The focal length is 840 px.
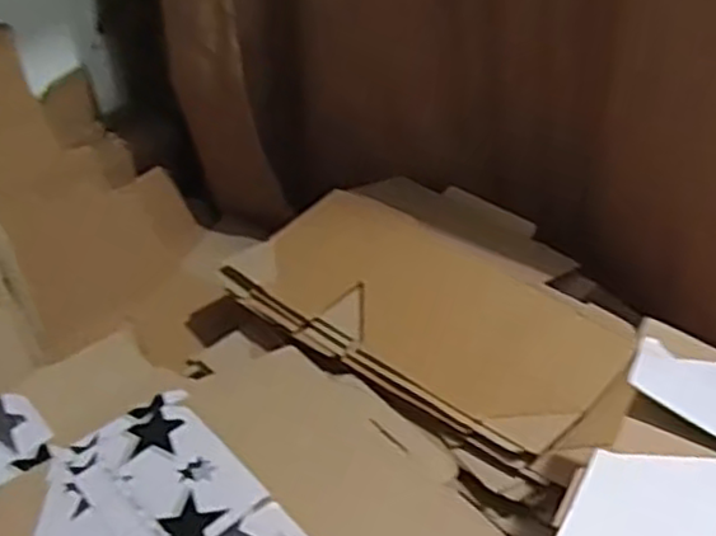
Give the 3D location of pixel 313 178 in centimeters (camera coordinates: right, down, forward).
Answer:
(-5.5, -11.2, 105.1)

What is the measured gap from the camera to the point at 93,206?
946 millimetres

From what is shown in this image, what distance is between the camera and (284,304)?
33.64 inches

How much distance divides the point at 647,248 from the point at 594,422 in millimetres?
250

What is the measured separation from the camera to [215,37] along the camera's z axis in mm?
894

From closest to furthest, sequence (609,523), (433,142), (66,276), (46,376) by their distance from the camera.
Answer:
(609,523) → (46,376) → (66,276) → (433,142)

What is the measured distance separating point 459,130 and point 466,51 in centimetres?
9.5

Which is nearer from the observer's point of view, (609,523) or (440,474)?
(609,523)

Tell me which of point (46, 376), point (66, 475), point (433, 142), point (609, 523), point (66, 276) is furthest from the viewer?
point (433, 142)

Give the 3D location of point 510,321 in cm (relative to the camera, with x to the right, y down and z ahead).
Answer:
(14.9, 5.3, 81.2)

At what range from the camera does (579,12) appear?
0.821 meters

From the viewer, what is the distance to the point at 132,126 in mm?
1084

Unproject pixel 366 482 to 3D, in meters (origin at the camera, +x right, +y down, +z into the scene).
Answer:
(0.007, 0.176, 0.687)

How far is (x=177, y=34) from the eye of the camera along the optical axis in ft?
2.979

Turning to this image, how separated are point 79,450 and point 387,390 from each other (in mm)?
269

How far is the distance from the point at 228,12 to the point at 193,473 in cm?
47.1

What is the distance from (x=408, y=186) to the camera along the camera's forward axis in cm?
104.9

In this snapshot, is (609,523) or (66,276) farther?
(66,276)

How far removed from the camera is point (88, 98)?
1020mm

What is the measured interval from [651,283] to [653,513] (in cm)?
53.5

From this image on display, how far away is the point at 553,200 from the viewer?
943 mm

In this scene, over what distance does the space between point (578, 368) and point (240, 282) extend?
1.147 ft

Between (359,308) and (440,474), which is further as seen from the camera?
(359,308)
